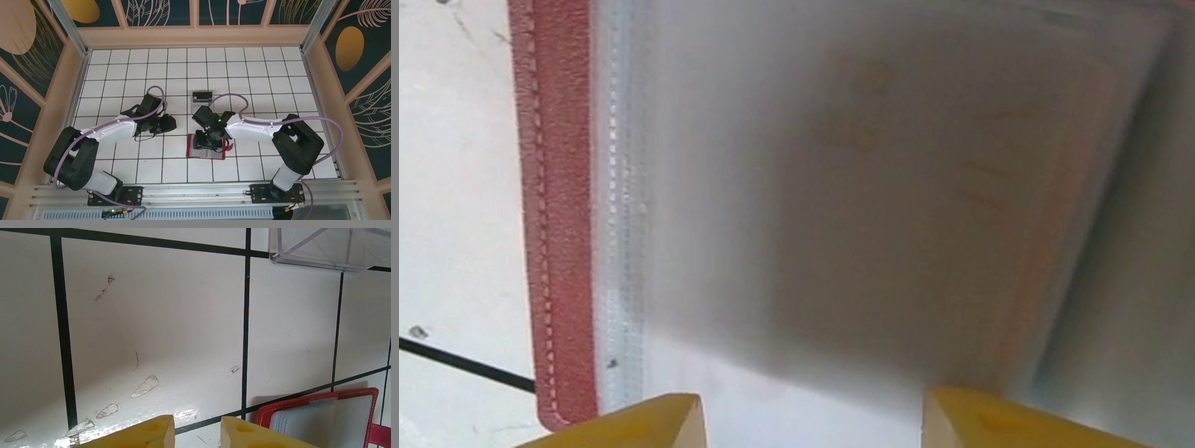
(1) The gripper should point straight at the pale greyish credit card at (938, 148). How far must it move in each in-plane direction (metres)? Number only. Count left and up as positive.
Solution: (-0.014, +0.039)
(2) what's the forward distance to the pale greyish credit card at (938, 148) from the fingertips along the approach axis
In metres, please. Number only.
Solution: 0.006
